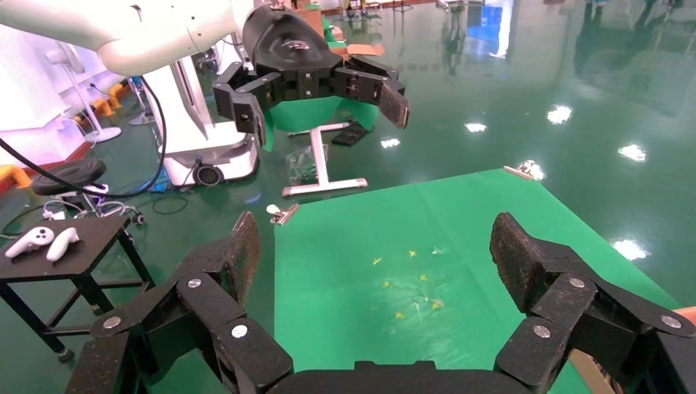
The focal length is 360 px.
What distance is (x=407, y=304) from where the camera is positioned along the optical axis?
0.545m

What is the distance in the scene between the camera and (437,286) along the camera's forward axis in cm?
57.1

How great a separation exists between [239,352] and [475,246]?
24.51 inches

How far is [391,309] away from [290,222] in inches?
11.52

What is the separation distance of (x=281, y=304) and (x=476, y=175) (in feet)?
1.809

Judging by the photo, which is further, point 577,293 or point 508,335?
point 508,335

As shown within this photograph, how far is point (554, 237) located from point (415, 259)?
0.264m

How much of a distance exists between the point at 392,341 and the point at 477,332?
0.120 metres

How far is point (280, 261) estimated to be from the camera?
63.8 cm

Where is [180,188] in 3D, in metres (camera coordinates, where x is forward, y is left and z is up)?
(2.226, 1.061, 0.079)

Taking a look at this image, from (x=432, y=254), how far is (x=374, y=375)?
1.919ft

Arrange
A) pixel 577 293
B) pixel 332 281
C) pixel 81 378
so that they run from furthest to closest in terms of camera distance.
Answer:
pixel 332 281, pixel 577 293, pixel 81 378

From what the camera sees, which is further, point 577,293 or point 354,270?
point 354,270

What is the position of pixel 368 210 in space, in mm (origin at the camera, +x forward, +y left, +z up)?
(752, -37, -20)

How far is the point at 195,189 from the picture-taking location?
221.3 cm

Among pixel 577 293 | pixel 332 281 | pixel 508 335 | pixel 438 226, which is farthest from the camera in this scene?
pixel 438 226

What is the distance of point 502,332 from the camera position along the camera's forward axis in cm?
49.8

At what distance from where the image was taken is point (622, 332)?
3.56 inches

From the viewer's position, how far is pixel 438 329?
19.92 inches

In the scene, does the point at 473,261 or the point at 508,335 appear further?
the point at 473,261

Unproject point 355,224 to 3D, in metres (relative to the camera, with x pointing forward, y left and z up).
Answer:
(0.715, -0.011, -0.047)

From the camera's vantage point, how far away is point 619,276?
1.869 ft

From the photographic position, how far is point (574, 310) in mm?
88
